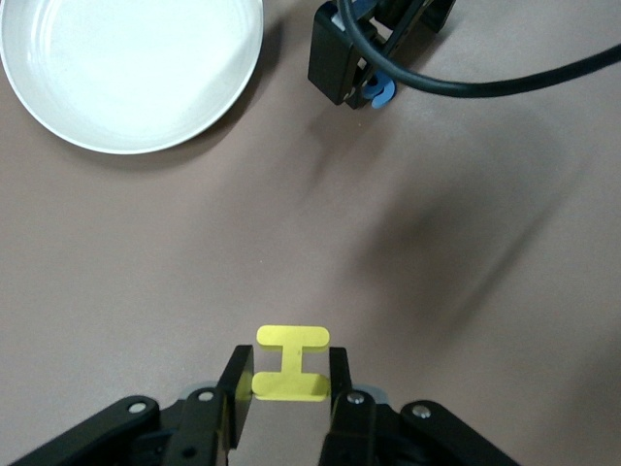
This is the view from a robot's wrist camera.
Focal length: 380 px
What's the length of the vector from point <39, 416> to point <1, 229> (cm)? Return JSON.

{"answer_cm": 14.9}

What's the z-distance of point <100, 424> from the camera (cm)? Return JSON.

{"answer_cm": 10.1}

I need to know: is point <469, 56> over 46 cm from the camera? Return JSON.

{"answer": false}

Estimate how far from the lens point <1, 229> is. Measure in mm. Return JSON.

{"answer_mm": 297}

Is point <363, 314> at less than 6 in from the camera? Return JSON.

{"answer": false}

